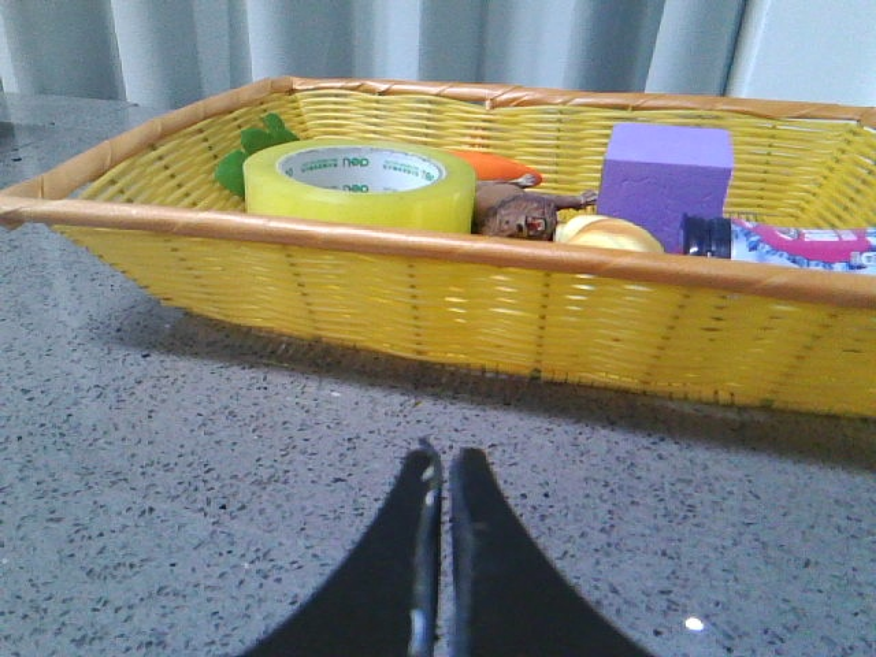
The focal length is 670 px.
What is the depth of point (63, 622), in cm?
17.3
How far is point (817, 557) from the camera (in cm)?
20.0
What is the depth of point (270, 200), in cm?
29.6
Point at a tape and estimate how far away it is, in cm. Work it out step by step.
Pixel: (440, 178)
Opposite edges: (243, 170), (474, 192)
Apparent span = √((474 - 243)² + (192 - 170)²) = 232 px
True span ≈ 10.8 cm
Depth = focal length · true span / apparent span = 670 · 10.8 / 232 = 31.2 cm
